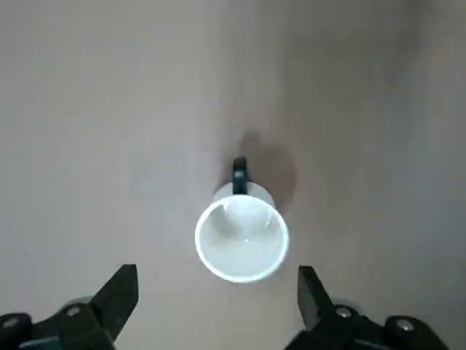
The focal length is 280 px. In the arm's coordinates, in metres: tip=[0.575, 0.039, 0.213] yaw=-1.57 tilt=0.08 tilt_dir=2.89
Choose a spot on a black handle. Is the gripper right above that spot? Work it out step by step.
Black handle: at (240, 178)
Going straight down, the gripper lands at: (230, 201)
Error right in the image ≈ 0.010 m
Error up in the image ≈ 0.023 m
Image right, in the arm's axes = (cos(yaw), sin(yaw)) = (cos(-1.57), sin(-1.57)) = (0.001, -1.000)
Image up, in the arm's axes = (-sin(yaw), cos(yaw)) = (1.000, 0.001)
Move = error right · image right + error up · image up = 0.010 · (0.001, -1.000) + 0.023 · (1.000, 0.001) = (0.023, -0.010) m
Target = tip + move = (0.575, 0.039) + (0.023, -0.010) = (0.598, 0.029) m
Length of the move = √(0.023² + (-0.010)²) = 0.025 m
Lined up (within 0.02 m)? 0.025 ≥ 0.02, so no
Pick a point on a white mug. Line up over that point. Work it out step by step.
White mug: at (242, 240)
Going straight down, the gripper lands at: (230, 201)
Error right in the image ≈ 0.011 m
Error up in the image ≈ -0.074 m
Image right, in the arm's axes = (cos(yaw), sin(yaw)) = (cos(-1.57), sin(-1.57)) = (0.001, -1.000)
Image up, in the arm's axes = (-sin(yaw), cos(yaw)) = (1.000, 0.001)
Move = error right · image right + error up · image up = 0.011 · (0.001, -1.000) + (-0.074) · (1.000, 0.001) = (-0.074, -0.011) m
Target = tip + move = (0.575, 0.039) + (-0.074, -0.011) = (0.501, 0.028) m
Length of the move = √((-0.074)² + (-0.011)²) = 0.075 m
Lined up before the move (within 0.02 m)? 0.075 ≥ 0.02, so no
